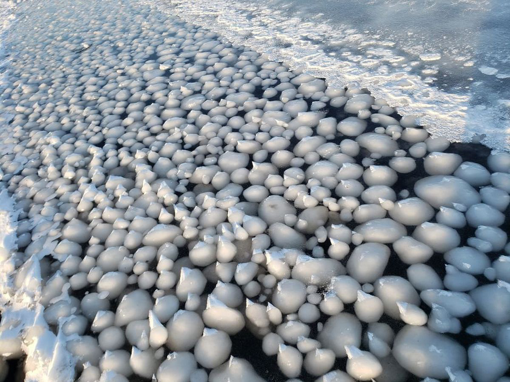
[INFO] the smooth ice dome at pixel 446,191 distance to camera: 271 cm
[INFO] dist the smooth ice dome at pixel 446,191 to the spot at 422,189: 13 cm
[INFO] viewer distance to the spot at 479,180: 276 cm
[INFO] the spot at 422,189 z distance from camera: 278 cm
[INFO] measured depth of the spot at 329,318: 231 cm
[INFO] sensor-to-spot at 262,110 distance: 370 cm
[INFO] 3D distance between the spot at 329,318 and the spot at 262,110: 189 cm
